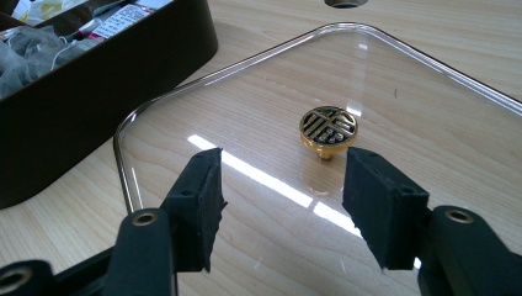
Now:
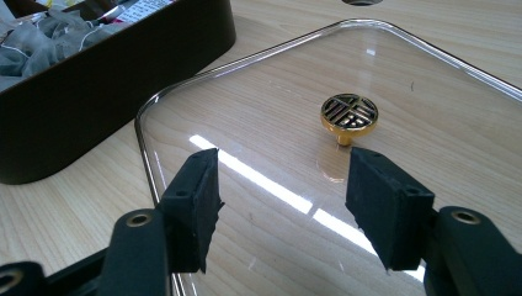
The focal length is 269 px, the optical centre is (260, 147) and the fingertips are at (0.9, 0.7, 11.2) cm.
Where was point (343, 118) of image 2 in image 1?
[322, 133]
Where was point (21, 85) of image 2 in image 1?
out of view
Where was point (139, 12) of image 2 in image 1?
[115, 26]
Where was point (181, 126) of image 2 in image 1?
[161, 142]
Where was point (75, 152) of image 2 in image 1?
[52, 173]
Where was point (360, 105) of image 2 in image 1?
[339, 118]
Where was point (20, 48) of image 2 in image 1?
out of view
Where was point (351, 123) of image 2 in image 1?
[330, 139]
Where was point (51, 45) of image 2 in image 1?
[23, 63]
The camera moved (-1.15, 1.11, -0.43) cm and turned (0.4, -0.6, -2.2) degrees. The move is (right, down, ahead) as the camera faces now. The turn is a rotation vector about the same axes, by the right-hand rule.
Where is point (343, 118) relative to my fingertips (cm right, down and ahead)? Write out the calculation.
Same point in image 1: (322, 133)
Lens distortion: small
Corrected for the turn = (322, 133) rotated by (-0.4, 0.6, 2.2) degrees = (325, 137)
Parallax in y = 137 - 118 = 19 px
Pixels from centre = 137 - 147 = -10 px
Depth = (focal length × move down - pixels from centre × move ahead) / parallax = (269 × 1.11 - (-10) × (-0.43)) / 19 = (298.59 - 4.3) / 19 = 294.29 / 19 = 15.5 cm
Right of the camera = (x - centre x) × depth / focal length = (343 - 260) × 15.5 / 269 = 4.8 cm
Down from the camera = (y - centre y) × depth / focal length = (118 - 147) × 15.5 / 269 = -1.7 cm
From the fingertips = (right, down, depth) - fingertips = (4.8, -1.7, 15.5) - (0.9, 0.7, 11.2) = (3.9, -2.4, 4.3) cm
Between the fingers? no
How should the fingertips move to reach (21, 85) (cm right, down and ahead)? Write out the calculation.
Same point in image 1: out of view, so can't triangulate
Depth by eye ≈ 15.2 cm
Right of the camera ≈ -13.7 cm
Down from the camera ≈ -3.5 cm
From the fingertips = (right, down, depth) - fingertips = (-13.7, -3.5, 15.2) - (0.9, 0.7, 11.2) = (-14.6, -4.2, 4.0) cm
Between the fingers? no
